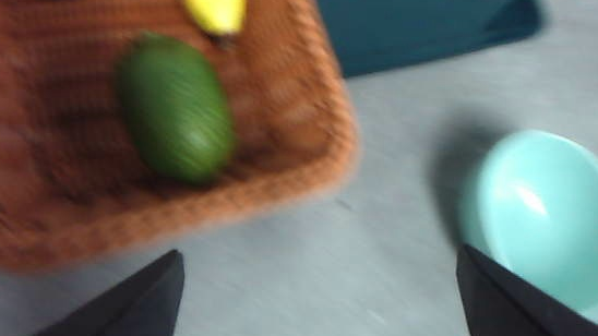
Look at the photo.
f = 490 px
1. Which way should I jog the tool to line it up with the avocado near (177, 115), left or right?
Left, as far as I can tell.
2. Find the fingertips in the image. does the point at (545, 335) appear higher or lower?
In the image, the point at (545, 335) appears lower than the fingertips.
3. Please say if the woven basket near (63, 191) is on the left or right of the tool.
Should be left.
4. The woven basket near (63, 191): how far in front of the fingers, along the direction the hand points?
141mm forward.
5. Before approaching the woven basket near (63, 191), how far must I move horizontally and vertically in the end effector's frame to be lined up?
Go 143mm left and 50mm down.
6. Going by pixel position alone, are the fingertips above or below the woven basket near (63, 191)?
The fingertips appear below the woven basket near (63, 191) in the picture.
